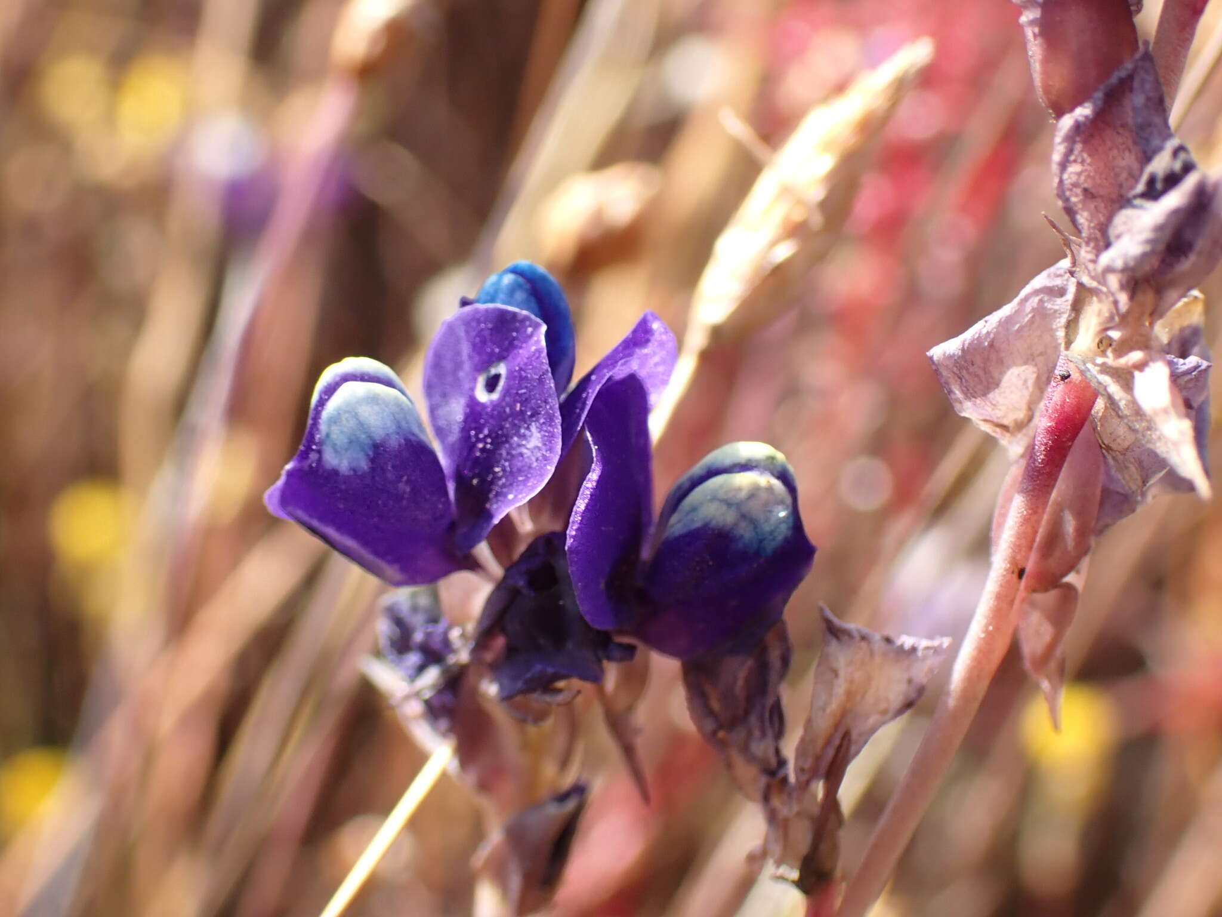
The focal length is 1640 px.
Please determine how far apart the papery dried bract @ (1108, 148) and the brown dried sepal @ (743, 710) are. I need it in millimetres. roughly 27 millimeters
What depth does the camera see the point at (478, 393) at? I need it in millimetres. roughly 68 millimeters
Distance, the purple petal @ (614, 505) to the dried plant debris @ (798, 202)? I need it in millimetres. roughly 23 millimeters
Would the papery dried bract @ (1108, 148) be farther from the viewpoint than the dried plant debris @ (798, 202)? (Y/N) N
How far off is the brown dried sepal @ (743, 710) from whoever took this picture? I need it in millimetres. roughly 67 millimeters
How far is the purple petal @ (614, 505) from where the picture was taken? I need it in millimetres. roughly 66 millimeters
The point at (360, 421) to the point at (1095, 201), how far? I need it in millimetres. roughly 30 millimeters
